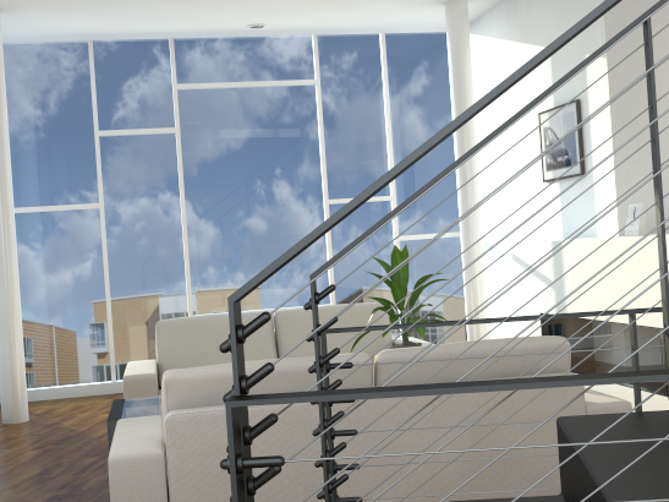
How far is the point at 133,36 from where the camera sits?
7.39m

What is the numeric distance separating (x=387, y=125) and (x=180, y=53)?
60.8 inches

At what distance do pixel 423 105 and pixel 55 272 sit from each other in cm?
285

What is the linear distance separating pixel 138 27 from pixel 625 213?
11.3 feet

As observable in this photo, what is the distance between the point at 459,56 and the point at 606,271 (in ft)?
7.66

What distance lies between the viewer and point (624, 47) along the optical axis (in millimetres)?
5529

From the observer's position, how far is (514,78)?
138cm

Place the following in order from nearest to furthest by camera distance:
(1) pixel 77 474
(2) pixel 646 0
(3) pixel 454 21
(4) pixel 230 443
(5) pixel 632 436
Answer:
(4) pixel 230 443
(5) pixel 632 436
(1) pixel 77 474
(2) pixel 646 0
(3) pixel 454 21

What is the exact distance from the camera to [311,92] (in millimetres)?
7764

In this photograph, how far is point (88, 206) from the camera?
745 cm

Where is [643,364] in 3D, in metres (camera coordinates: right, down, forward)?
(1.37, 0.50, 4.73)

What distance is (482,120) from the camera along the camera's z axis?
7551mm

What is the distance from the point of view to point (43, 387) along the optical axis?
7414mm

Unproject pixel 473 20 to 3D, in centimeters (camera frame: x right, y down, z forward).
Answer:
(98, -161, 754)

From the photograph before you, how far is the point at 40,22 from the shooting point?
268 inches

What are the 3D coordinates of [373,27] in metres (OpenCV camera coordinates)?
(0.28, -1.57, 7.59)

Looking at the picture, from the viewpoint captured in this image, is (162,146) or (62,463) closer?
(62,463)

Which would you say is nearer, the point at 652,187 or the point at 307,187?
the point at 652,187

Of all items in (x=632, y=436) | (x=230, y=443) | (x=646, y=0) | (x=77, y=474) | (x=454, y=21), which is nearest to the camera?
(x=230, y=443)

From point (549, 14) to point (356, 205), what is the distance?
5.16 m

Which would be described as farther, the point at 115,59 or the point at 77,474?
the point at 115,59

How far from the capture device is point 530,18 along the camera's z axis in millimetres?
6542

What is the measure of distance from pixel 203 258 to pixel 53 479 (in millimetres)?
3146
